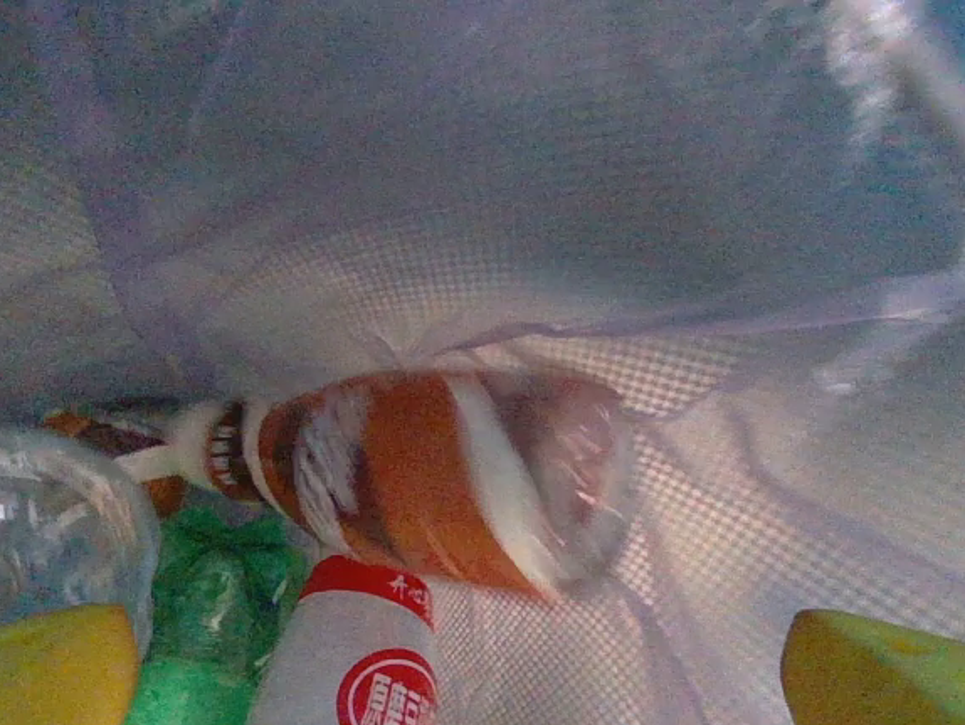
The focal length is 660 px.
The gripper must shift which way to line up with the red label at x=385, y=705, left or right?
In the photo, the red label at x=385, y=705 is found to the left of the gripper.
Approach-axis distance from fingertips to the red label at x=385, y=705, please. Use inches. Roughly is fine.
The approach-axis offset between the TCP and the red label at x=385, y=705 is 2 inches.
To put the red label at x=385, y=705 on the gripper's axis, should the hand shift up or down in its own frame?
To aim directly at the red label at x=385, y=705, the end effector must shift, in its own frame, down.
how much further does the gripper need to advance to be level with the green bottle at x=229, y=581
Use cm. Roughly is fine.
Along the tool axis, the green bottle at x=229, y=581 sits beyond the tool tip by 10 centimeters.
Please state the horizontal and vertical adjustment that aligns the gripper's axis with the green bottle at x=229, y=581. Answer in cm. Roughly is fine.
To line the gripper up with the green bottle at x=229, y=581 in its own frame, it should move 8 centimeters to the left and 8 centimeters down.
